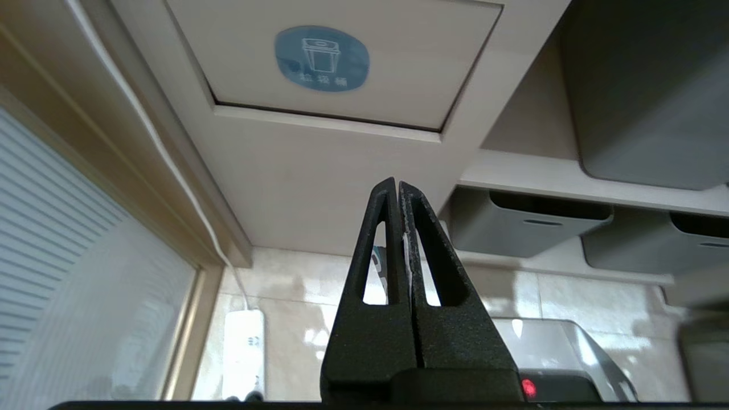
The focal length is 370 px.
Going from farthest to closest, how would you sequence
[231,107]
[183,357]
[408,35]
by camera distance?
1. [183,357]
2. [231,107]
3. [408,35]

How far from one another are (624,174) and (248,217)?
69.8cm

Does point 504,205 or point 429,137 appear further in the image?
point 504,205

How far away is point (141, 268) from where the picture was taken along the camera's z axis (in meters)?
0.604

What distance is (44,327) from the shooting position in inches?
16.31

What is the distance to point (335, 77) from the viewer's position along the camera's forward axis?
0.412 meters

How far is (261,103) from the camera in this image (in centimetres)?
47.7

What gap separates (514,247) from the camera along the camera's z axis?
2.908 ft

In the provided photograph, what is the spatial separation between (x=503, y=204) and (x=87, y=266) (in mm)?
714

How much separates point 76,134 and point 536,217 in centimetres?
72.3

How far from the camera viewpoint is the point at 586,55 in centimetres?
63.4

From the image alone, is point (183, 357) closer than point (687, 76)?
No

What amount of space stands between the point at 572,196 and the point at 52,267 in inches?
28.72

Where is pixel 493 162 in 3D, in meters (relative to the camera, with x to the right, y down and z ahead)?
(0.215, -0.076, 0.610)

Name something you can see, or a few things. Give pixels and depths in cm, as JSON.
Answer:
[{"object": "white power strip", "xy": [244, 353], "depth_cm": 81.4}, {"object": "round blue sticker", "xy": [322, 57], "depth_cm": 38.5}]

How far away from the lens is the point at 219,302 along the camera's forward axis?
89.9cm

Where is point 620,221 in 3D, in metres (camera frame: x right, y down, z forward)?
(0.594, 0.029, 0.846)

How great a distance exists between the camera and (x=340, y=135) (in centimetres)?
49.3
